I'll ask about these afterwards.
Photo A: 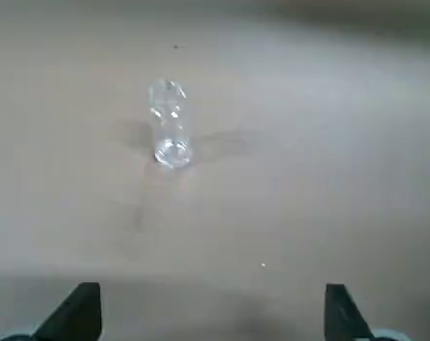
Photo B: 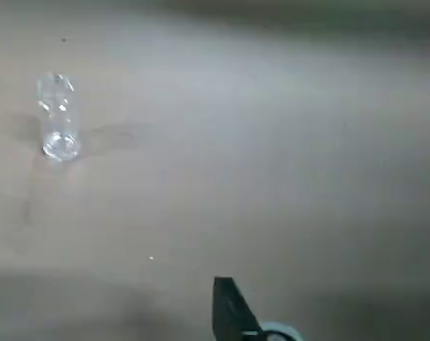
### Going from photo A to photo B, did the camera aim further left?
no

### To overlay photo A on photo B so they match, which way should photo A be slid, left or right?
left

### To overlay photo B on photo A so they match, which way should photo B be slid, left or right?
right

